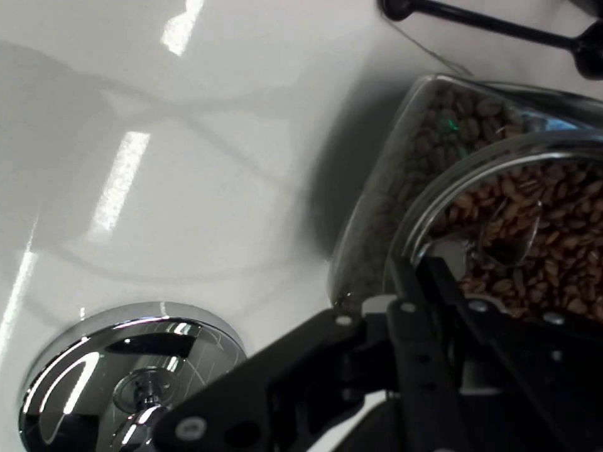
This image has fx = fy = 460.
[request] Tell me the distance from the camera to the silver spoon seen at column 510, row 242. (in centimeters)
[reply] 22.2 centimeters
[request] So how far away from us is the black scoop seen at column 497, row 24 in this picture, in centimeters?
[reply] 27.0 centimeters
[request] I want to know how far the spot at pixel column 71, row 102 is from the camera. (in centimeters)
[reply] 21.7 centimeters
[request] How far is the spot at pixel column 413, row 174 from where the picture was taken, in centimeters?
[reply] 19.5 centimeters
